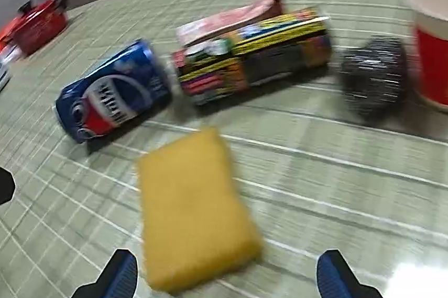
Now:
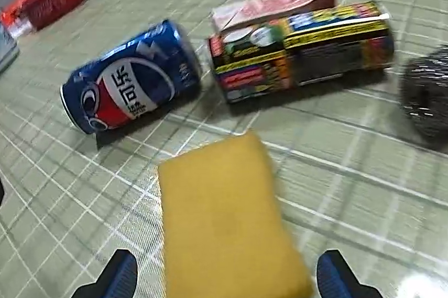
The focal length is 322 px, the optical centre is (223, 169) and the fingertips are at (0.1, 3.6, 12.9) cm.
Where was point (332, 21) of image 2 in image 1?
[277, 27]
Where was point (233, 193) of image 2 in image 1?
[197, 177]
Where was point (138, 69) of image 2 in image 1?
[118, 84]
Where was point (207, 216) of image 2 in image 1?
[176, 197]
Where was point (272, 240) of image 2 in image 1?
[228, 209]
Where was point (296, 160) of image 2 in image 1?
[251, 147]
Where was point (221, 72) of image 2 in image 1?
[185, 80]
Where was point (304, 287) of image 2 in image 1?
[255, 245]
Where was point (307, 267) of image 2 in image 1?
[259, 231]
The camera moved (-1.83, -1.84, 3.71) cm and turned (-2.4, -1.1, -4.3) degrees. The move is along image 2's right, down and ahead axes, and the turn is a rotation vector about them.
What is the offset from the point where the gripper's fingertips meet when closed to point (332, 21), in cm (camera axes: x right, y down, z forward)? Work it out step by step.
Same point in image 1: (277, 27)
Lens distortion: too large to triangulate
Estimated depth ≈ 19.1 cm
Right of the camera ≈ 7.3 cm
Down from the camera ≈ -10.0 cm
Offset = (right, down, depth) − fingertips = (7.3, -10.0, 19.1) − (0.1, 3.6, 12.9) = (7.2, -13.6, 6.2) cm
Between the fingers? no
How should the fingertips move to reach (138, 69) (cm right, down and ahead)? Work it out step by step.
Same point in image 1: (118, 84)
Lens distortion: small
Without the rotation = (118, 84) rotated by (2.4, 1.1, 4.3) degrees = (131, 62)
Parallax in x = 131 − 138 = -7 px, too small to triangulate
Estimated depth ≈ 22.2 cm
Right of the camera ≈ -6.3 cm
Down from the camera ≈ -7.3 cm
Offset = (right, down, depth) − fingertips = (-6.3, -7.3, 22.2) − (0.1, 3.6, 12.9) = (-6.4, -10.9, 9.3) cm
Between the fingers? no
